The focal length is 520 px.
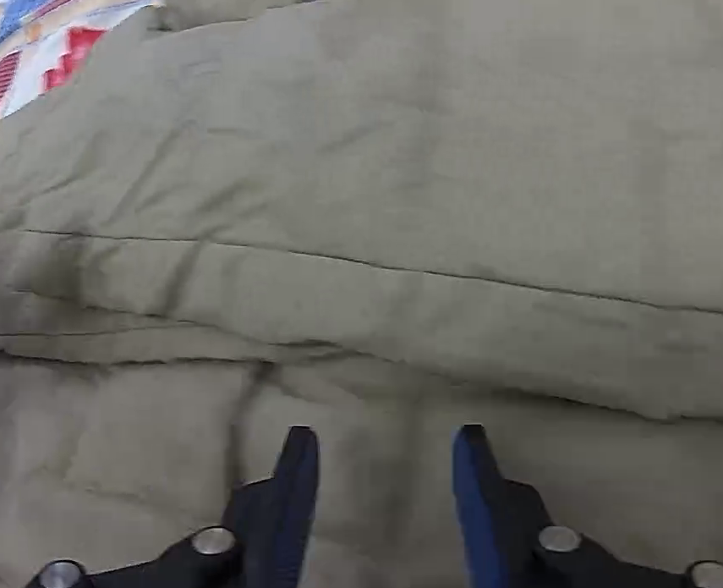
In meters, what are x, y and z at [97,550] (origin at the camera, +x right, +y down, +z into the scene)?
(-0.105, 0.099, 0.166)

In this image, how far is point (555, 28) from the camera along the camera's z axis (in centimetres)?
14.5

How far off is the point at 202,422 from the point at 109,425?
0.051 metres

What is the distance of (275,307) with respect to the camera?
0.527 feet

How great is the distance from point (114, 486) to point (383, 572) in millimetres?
113

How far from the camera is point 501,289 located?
0.130 meters

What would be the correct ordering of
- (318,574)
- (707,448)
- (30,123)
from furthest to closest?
(30,123)
(318,574)
(707,448)

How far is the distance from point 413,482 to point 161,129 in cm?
18.8

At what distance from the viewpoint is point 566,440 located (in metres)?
0.125

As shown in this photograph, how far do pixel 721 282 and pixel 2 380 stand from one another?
1.034 ft

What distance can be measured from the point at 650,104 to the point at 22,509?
29.2 centimetres

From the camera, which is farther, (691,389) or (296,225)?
(296,225)

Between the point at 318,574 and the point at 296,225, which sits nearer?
the point at 318,574

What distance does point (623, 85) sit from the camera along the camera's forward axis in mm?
130

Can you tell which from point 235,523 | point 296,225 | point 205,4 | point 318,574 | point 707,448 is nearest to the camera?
point 235,523

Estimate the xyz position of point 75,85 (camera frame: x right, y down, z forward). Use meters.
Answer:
(-0.185, -0.135, 0.279)

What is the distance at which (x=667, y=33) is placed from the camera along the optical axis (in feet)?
0.427

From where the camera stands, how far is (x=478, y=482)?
0.093 m

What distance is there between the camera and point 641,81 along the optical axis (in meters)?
0.128

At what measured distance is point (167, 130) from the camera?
0.219 meters

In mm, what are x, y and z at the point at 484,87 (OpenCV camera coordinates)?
(37, -64, 147)

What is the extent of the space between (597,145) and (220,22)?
0.204m

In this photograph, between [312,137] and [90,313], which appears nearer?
[312,137]
